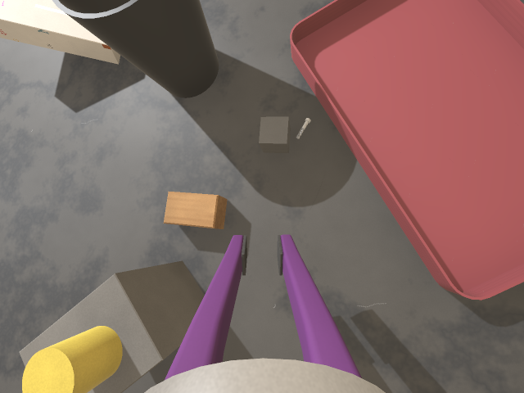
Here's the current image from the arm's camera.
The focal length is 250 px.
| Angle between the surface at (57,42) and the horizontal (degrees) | 90 |
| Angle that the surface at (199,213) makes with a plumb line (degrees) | 90 |
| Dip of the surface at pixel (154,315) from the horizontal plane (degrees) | 90 |
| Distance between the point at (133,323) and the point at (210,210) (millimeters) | 88 |
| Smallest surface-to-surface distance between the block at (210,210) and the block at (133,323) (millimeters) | 30 |
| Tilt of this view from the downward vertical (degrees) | 14 |
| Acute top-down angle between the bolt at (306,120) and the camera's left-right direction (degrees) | 59 |
